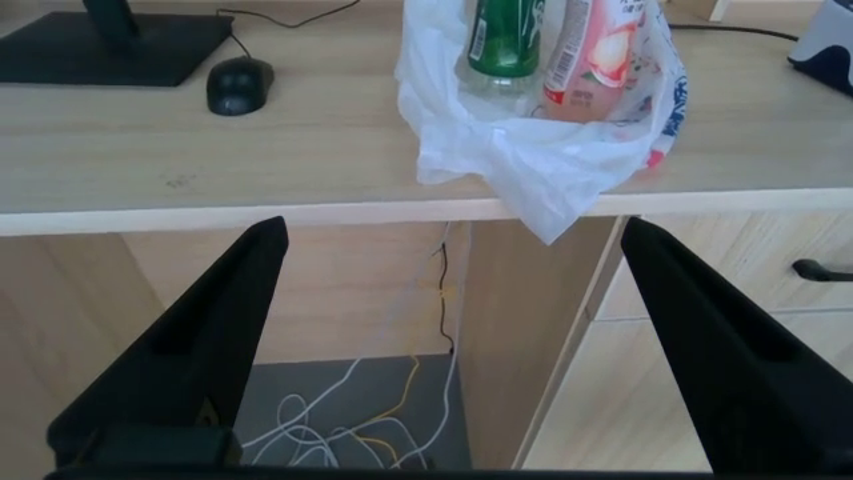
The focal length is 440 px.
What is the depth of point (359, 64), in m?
0.458
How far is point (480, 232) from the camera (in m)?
0.817
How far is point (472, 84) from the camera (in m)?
0.402
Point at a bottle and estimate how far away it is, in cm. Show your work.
Pixel: (591, 59)
Edges: (556, 49), (627, 67)
Span in pixels = sqrt((627 - 556)^2 + (67 - 49)^2) = 73 px
Real span: about 5.6 cm
Distance = focal length * real span / span in pixels = 440 * 5.6 / 73 = 33.8 cm
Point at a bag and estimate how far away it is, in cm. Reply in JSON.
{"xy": [549, 162], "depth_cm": 25.7}
